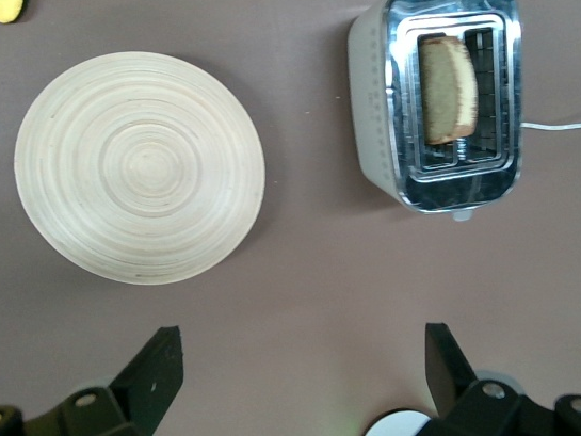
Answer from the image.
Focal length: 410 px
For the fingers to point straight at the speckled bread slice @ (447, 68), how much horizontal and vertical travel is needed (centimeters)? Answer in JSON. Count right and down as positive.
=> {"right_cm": 12.5, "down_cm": -14.1}
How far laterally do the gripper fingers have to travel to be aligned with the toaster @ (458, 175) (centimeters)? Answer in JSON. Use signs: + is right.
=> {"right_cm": 15.2}
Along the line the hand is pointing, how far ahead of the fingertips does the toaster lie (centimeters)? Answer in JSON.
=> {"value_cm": 29.1}
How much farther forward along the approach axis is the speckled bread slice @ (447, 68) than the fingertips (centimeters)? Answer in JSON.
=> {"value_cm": 25.1}
